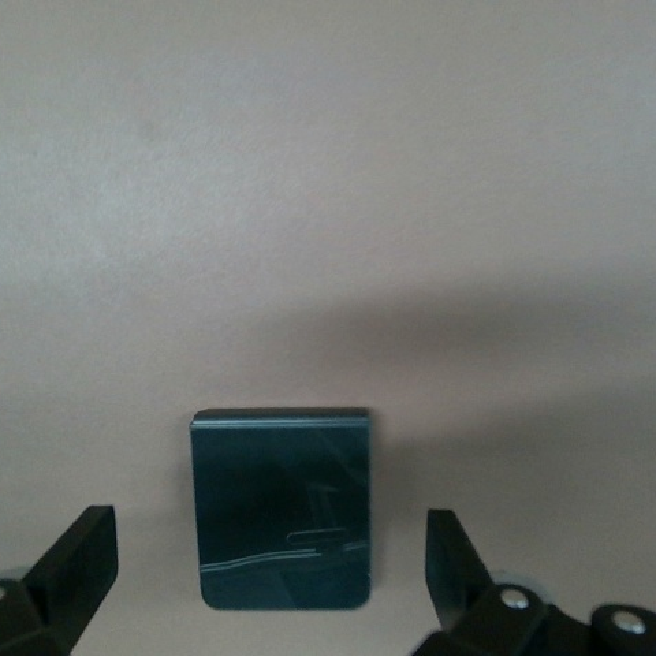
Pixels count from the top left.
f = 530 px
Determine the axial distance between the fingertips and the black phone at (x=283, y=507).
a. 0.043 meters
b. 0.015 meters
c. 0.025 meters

a

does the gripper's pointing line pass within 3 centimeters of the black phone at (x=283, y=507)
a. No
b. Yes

b

